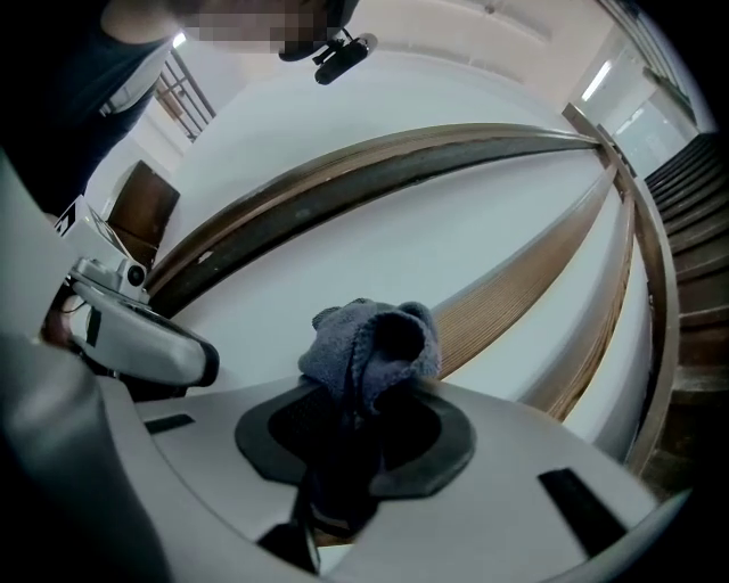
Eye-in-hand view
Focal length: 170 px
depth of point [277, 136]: 0.28 m
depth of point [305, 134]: 0.29 m
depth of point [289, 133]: 0.28 m
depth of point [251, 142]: 0.28 m
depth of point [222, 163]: 0.27 m
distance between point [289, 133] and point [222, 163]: 0.17 m
